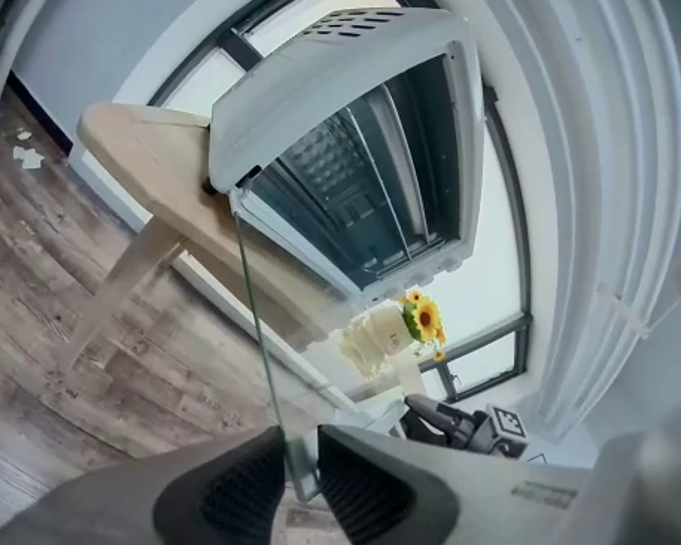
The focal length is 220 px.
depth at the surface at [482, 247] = 142.5 cm
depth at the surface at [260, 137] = 15.9 cm
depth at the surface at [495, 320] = 175.7 cm
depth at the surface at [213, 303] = 100.3 cm
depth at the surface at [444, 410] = 28.1 cm
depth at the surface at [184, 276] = 91.2 cm
